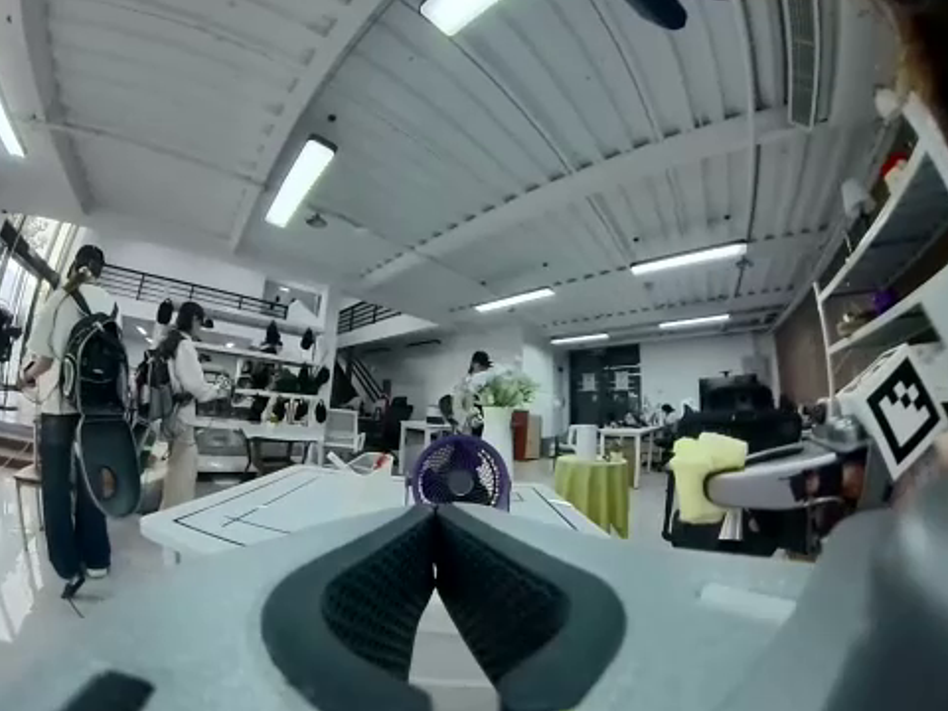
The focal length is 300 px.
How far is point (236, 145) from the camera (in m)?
1.817
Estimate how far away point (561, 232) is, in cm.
292.2
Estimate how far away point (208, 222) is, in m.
2.787
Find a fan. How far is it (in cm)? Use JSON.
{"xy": [459, 474], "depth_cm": 44.4}
